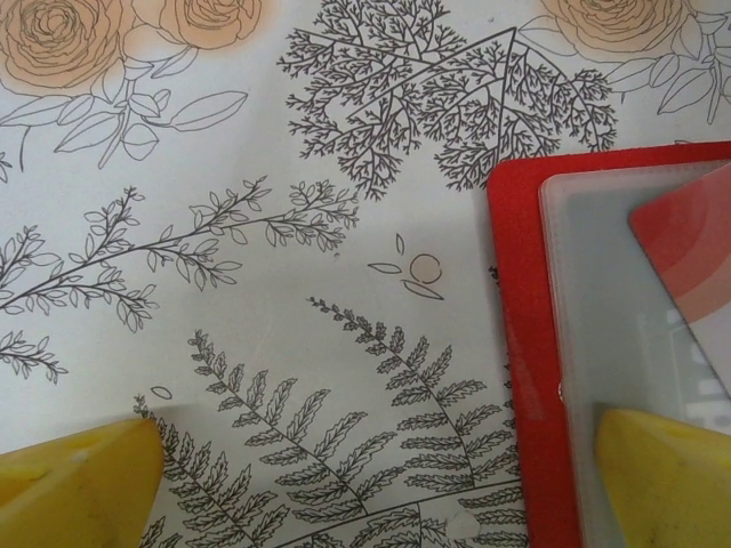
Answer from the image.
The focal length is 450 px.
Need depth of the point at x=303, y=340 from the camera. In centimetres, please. Around 10.4 cm.
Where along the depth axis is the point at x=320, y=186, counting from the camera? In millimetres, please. 110 mm, roughly.
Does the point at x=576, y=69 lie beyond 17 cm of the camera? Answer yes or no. no
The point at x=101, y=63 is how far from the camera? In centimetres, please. That's 11.6 cm.
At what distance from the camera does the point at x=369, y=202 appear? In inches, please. About 4.3 in from the camera.
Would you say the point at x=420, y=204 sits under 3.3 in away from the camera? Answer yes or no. no
